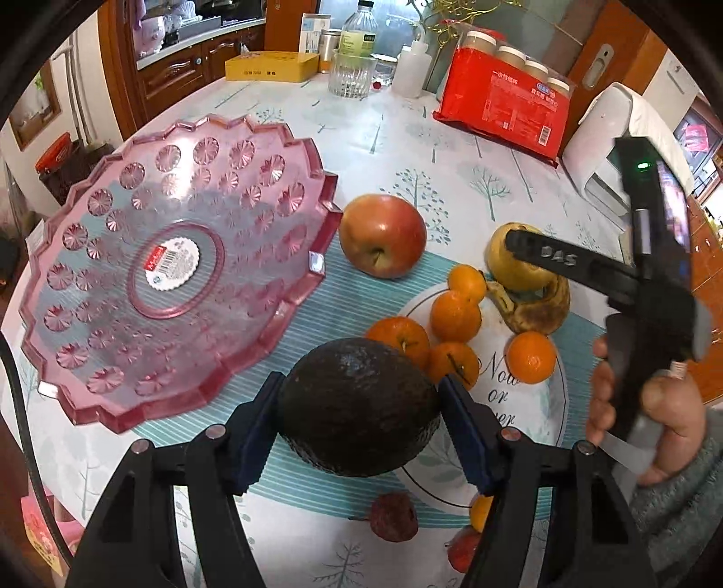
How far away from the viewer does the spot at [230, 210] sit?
roughly 218 mm
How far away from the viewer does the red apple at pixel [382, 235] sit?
roughly 184 mm
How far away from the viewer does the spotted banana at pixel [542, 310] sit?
roughly 215 mm
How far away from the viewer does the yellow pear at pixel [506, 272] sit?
roughly 226 mm
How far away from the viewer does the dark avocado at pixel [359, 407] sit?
roughly 88 mm
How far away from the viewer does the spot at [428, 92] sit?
roughly 483 mm
